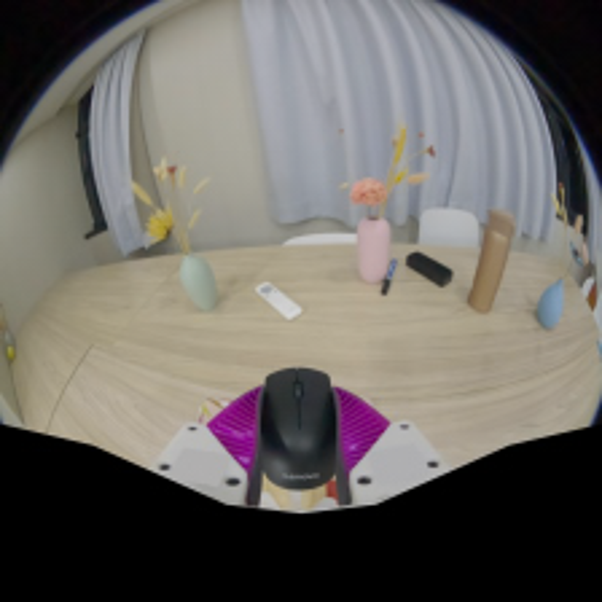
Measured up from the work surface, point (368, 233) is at twelve centimetres.
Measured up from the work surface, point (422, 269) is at two centimetres.
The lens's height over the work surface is thirty centimetres.
